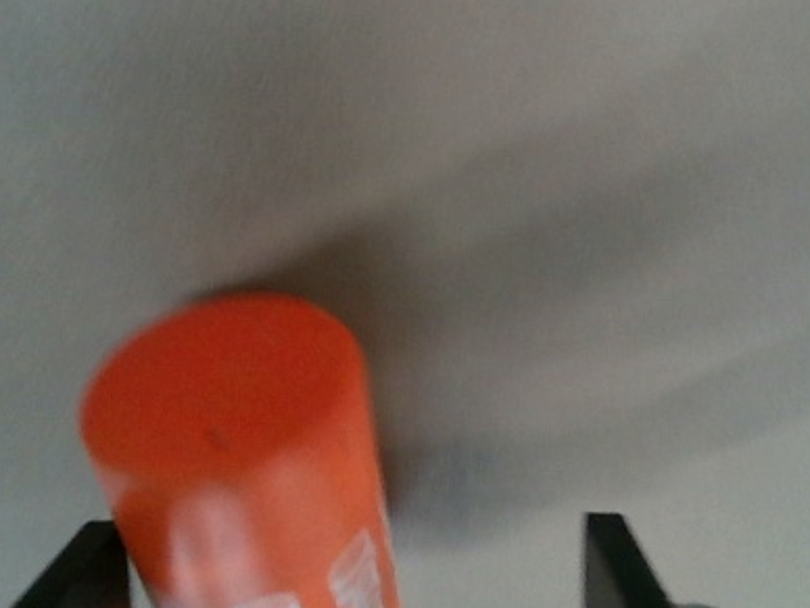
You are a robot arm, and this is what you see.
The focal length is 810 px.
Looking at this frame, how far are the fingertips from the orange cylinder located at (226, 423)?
I'd put it at 2.3 inches.

